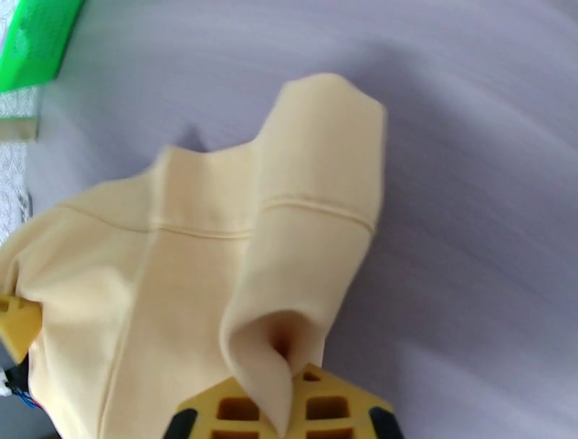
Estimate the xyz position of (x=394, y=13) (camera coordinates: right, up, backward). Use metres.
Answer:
(0.038, 0.075, -0.084)

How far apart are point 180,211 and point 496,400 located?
16.1 centimetres

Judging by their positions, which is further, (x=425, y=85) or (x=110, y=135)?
(x=110, y=135)

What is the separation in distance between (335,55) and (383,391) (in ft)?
0.431

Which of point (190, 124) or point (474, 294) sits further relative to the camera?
point (190, 124)

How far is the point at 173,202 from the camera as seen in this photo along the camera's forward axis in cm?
13.5

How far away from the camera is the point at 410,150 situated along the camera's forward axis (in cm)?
9.1

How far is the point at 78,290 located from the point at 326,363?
0.147 meters

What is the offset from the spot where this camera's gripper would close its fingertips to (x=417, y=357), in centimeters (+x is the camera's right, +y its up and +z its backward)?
(4.6, -0.1, -0.7)

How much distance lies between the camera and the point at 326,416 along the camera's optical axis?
70mm

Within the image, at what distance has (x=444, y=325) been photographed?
91 millimetres

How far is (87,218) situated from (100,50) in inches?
6.15

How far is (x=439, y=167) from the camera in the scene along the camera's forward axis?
0.284 ft

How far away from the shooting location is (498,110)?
7.3 cm

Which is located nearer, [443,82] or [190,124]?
[443,82]

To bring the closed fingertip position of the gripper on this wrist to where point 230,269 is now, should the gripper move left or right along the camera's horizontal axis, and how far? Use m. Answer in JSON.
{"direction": "left", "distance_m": 0.027}

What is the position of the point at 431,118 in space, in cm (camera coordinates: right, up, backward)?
(4.6, 3.3, -8.5)

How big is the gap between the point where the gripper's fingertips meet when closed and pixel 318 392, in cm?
2.2

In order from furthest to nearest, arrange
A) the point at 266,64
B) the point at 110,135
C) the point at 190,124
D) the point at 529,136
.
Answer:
the point at 110,135
the point at 190,124
the point at 266,64
the point at 529,136

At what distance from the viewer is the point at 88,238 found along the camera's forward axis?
0.502 feet

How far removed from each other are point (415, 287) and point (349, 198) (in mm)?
38

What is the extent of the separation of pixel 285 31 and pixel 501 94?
8.6cm

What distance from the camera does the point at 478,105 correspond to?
0.076m

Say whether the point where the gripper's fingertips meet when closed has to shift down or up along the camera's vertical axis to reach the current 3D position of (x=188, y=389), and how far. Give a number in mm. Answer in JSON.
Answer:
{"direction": "down", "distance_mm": 33}

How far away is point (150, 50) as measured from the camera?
0.151m

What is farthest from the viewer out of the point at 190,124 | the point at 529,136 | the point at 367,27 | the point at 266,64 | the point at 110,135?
the point at 110,135

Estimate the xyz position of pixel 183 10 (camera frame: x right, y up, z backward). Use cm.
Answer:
(-6.0, 12.3, -13.4)
